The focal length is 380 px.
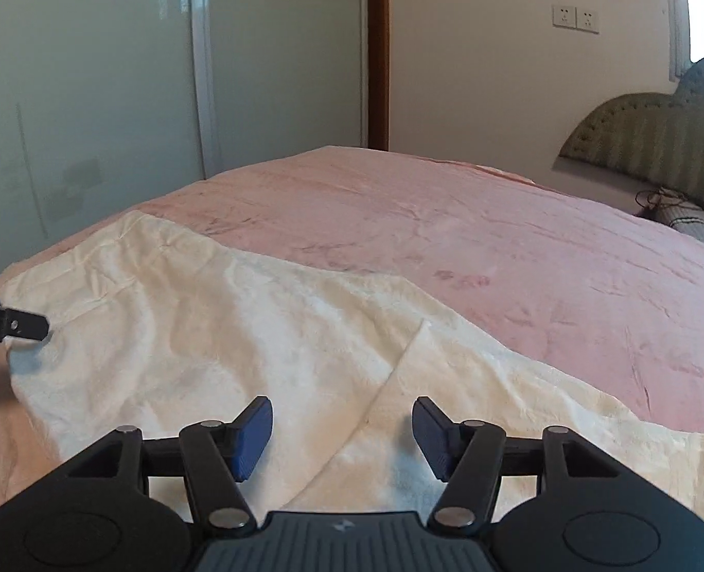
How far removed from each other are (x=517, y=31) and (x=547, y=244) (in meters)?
1.169

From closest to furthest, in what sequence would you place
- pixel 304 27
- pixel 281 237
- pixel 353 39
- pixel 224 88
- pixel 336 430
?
pixel 336 430 < pixel 281 237 < pixel 224 88 < pixel 304 27 < pixel 353 39

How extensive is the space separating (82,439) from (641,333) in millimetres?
399

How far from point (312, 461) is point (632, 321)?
278 millimetres

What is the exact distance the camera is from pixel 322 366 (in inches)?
8.30

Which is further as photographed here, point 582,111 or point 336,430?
point 582,111

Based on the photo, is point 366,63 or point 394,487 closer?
point 394,487

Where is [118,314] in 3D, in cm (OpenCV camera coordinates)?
(-18.2, 1.9, 25.6)

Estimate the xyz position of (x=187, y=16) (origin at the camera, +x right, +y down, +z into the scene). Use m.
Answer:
(-0.413, -0.703, 0.728)

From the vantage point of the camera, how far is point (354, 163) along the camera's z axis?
0.635 metres

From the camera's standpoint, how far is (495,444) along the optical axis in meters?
0.082

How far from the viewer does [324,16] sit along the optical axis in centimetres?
111.6

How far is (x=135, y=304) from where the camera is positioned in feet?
0.873

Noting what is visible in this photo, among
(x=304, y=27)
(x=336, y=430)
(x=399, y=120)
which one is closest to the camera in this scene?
(x=336, y=430)

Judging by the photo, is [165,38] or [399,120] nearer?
[165,38]

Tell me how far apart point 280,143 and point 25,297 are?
101.2 cm

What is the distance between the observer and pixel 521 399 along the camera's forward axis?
0.157 meters

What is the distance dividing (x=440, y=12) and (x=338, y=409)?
5.124 feet

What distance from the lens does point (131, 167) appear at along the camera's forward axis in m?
0.766

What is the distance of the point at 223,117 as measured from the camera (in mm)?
950

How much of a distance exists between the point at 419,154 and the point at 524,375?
1.485 meters

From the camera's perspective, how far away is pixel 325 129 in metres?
1.317

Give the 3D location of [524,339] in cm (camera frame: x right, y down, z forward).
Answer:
(11.9, 3.5, 24.1)
